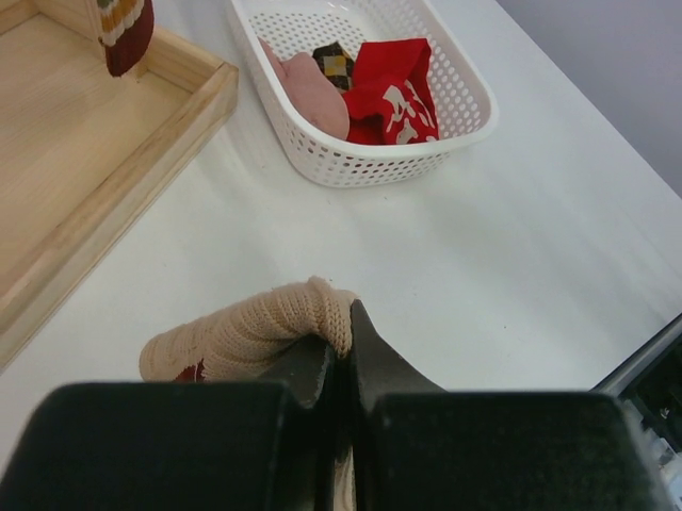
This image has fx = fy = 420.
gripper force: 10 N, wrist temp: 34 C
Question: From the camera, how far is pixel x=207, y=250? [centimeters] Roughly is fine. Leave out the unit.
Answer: 36

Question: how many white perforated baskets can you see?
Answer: There is one white perforated basket.

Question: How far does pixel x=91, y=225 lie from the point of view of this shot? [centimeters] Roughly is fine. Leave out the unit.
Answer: 29

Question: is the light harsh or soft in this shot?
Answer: The light is fairly soft and even, with only faint shadows on the white surface.

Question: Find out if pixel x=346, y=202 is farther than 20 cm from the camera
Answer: Yep

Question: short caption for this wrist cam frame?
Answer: A gripper holds a beige knit item over a white surface, near a white basket of socks and a wooden tray.

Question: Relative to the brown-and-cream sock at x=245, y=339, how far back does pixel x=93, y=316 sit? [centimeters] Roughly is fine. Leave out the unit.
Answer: 19

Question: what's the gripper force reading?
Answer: The gripper force reads 10 N.

